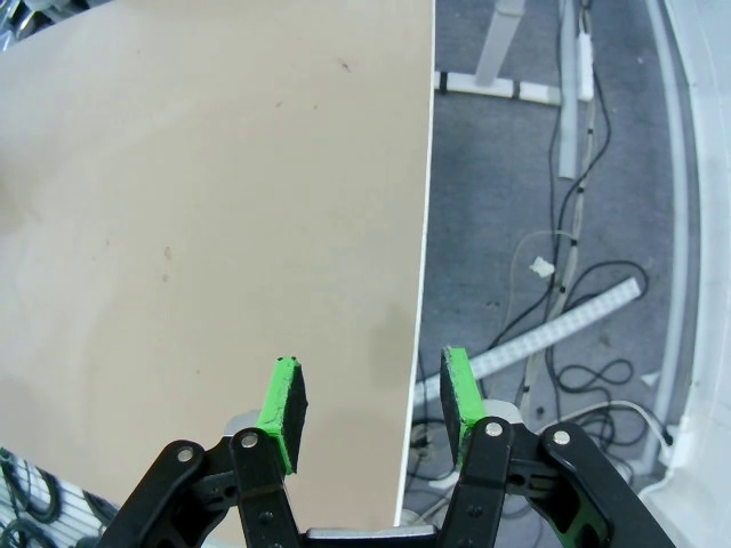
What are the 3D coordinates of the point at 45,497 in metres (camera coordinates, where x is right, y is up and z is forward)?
(-0.608, -0.408, 0.533)

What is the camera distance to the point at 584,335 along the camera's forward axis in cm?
113.4

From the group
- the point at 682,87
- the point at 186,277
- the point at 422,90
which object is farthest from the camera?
the point at 682,87

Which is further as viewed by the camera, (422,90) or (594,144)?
(594,144)

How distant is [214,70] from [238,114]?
2.35 inches

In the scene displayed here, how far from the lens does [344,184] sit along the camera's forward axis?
325 millimetres

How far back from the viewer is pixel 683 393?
1.082 meters

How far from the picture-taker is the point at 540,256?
3.768 ft

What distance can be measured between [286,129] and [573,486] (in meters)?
0.327

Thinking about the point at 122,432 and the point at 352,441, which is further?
the point at 122,432

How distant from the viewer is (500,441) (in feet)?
0.311

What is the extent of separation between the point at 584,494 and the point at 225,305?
1.024 feet

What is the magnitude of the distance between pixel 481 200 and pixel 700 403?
3.247 feet

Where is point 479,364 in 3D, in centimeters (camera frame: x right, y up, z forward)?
(33.2, -24.3, 117.2)

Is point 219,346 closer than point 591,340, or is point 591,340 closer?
point 219,346

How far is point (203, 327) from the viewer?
34.1cm

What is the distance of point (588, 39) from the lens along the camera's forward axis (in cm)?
110.7

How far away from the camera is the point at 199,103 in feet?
1.113

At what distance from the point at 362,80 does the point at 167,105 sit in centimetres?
19.0

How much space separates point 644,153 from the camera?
109.6 centimetres

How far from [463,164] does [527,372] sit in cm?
64.7

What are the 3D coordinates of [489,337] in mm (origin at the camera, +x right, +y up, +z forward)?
(360, -162, 1170)

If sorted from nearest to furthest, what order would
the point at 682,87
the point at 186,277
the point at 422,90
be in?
the point at 422,90 < the point at 186,277 < the point at 682,87
